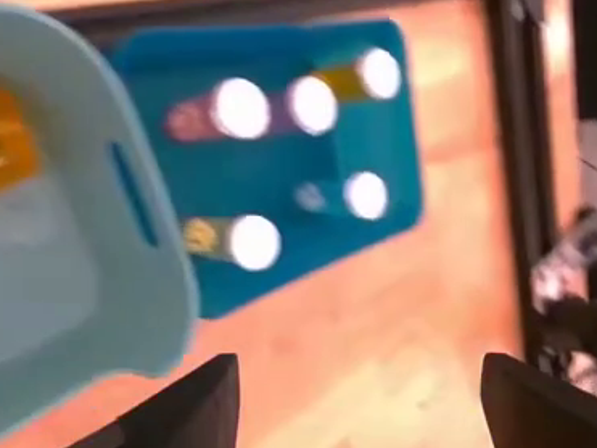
1. distance from camera to the teal bin at pixel (232, 178)?
[A] 113 millimeters
[B] 67 millimeters
[C] 189 millimeters
[D] 316 millimeters
D
2. Tell me if the white cap at pixel (238, 113) would slide into a 39 millimeters opening without touching the sides.
[A] Yes
[B] No
A
